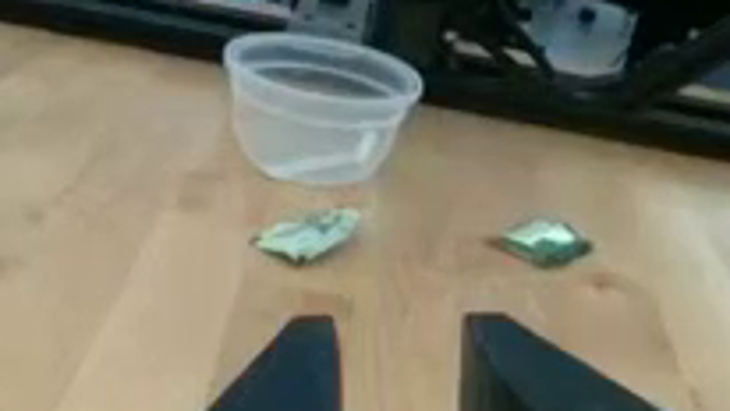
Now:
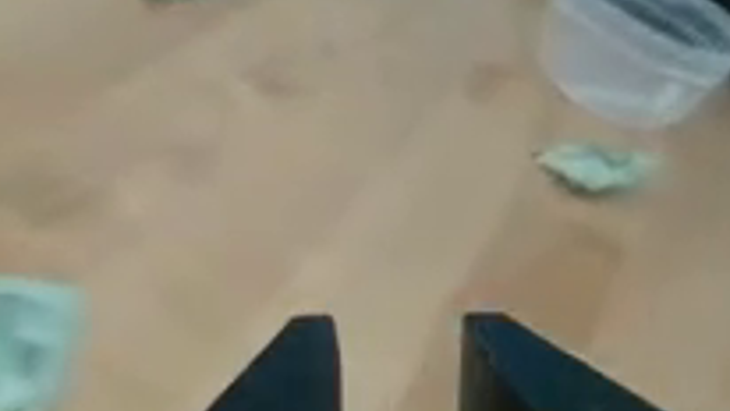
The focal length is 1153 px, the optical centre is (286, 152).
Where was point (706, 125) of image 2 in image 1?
[409, 159]
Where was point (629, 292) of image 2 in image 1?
[365, 341]
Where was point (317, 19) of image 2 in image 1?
[18, 184]
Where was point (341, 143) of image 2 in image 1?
[64, 297]
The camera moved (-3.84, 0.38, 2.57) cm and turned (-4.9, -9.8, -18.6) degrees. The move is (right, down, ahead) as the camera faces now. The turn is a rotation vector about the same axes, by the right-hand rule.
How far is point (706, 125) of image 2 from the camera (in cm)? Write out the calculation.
In image 1: (409, 159)
Lens distortion: small
With the camera's turn undone = (409, 159) rotated by (4.9, 9.8, 18.6) degrees = (618, 133)
Parallax in x = 618 − 706 = -88 px
Pixels from centre = 618 − 286 = 332 px
Depth = (focal length × move right − pixels from centre × move ahead) / parallax = (1153 × (-3.84) − 332 × 2.57) / (-88) = (-4427.52 − 853.24) / (-88) = -5280.76 / (-88) = 60.0 cm
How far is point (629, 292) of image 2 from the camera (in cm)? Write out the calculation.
In image 1: (365, 341)
Lens distortion: small
With the camera's turn undone = (365, 341) rotated by (4.9, 9.8, 18.6) degrees = (512, 293)
Parallax in x = 512 − 629 = -117 px
Pixels from centre = 512 − 286 = 226 px
Depth = (focal length × move right − pixels from centre × move ahead) / parallax = (1153 × (-3.84) − 226 × 2.57) / (-117) = (-4427.52 − 580.82) / (-117) = -5008.34 / (-117) = 42.8 cm
